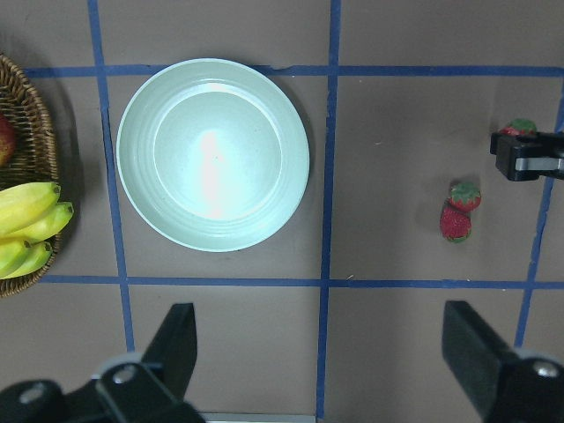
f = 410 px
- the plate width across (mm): 197
